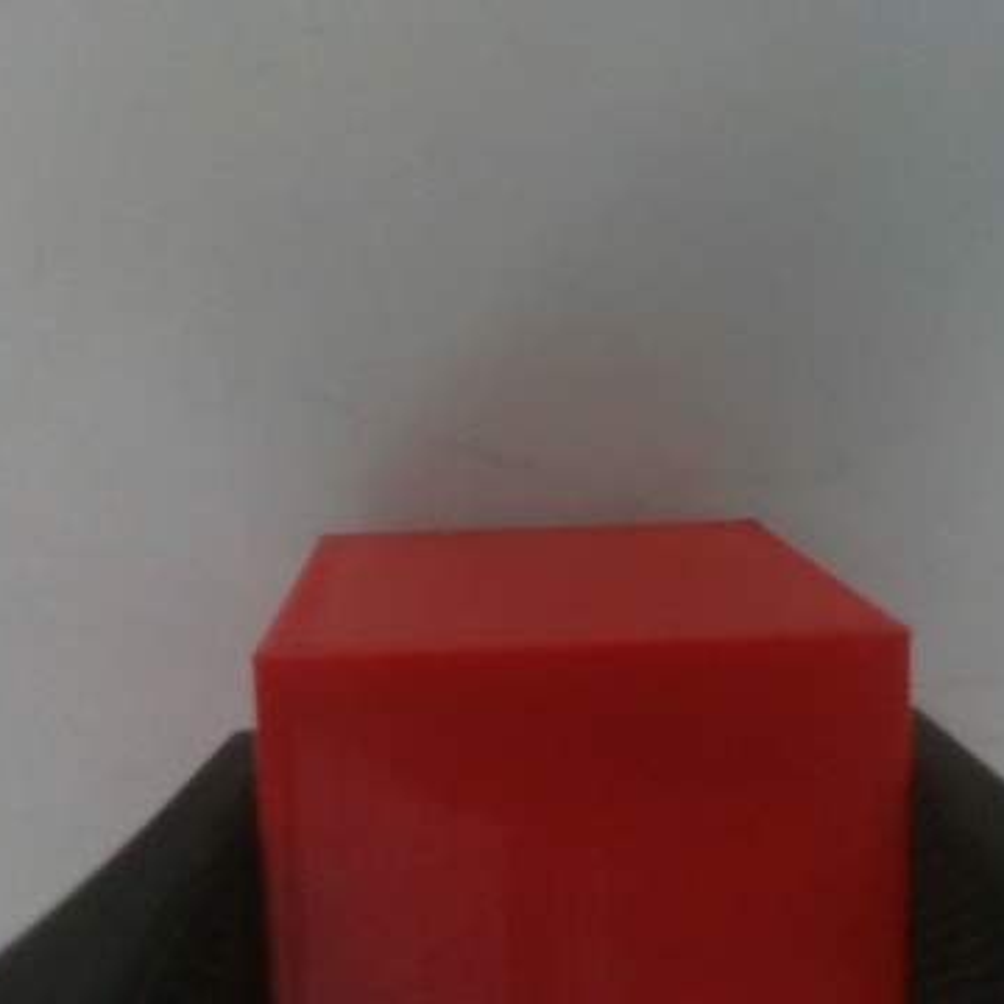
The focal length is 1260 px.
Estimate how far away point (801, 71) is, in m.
0.140
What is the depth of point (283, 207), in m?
0.138
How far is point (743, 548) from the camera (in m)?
0.134
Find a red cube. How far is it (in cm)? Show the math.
Location: (587, 726)
Endpoints: (260, 762), (907, 762)
Size in the image = 907 − 260 = 647 px
True size ≈ 5.2 cm
Depth = focal length × true size ÷ size in the image = 1260 × 5.2 ÷ 647 = 10.1 cm
